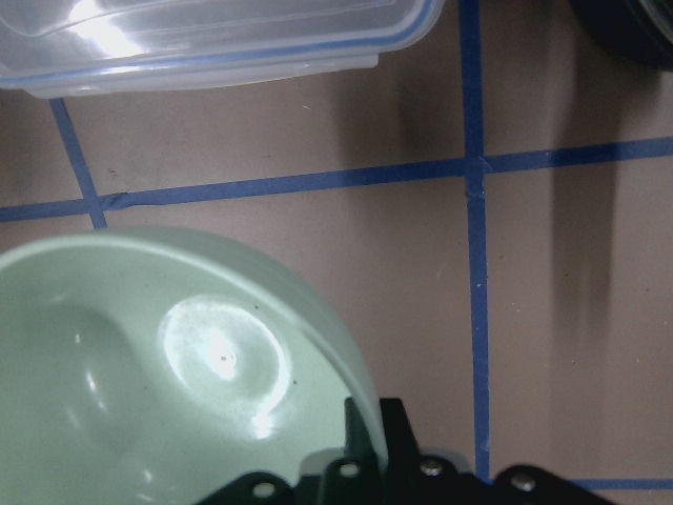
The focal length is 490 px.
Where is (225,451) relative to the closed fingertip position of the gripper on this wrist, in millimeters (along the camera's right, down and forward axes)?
(-57, 22, 34)

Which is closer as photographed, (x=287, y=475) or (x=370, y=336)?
(x=287, y=475)

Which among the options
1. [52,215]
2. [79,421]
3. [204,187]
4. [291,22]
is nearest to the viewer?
[79,421]

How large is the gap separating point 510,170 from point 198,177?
0.182 m

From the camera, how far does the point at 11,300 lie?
14.4 cm

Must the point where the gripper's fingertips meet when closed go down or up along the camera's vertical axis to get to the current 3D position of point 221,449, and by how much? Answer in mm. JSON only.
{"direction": "down", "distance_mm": 21}

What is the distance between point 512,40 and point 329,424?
20.4 centimetres

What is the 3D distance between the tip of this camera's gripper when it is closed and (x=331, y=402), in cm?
2.0

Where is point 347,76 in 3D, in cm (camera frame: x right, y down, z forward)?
(0.5, -9.5, 26.3)

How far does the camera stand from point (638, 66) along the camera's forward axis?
24.3 cm

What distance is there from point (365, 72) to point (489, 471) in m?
0.288

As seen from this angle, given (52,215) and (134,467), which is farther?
(52,215)

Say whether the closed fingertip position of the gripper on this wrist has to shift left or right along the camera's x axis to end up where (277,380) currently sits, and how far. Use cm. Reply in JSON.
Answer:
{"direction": "left", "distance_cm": 3.6}

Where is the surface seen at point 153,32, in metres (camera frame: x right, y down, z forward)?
(-0.102, -0.121, 0.267)

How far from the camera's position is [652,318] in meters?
0.293

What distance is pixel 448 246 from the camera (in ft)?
0.960

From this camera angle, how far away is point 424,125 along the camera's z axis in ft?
0.879

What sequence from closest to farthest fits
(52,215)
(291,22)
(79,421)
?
(79,421) → (291,22) → (52,215)

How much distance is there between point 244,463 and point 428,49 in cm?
21.5

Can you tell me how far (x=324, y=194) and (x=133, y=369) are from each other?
0.485 feet

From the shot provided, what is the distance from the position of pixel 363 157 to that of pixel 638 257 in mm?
168

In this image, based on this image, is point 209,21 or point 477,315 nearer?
point 209,21

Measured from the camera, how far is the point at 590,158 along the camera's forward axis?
0.263 metres

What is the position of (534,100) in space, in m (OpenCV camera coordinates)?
(0.102, -0.080, 0.256)

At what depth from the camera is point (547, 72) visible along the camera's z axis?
250 millimetres

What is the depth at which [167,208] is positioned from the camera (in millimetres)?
308

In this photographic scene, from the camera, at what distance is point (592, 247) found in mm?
281
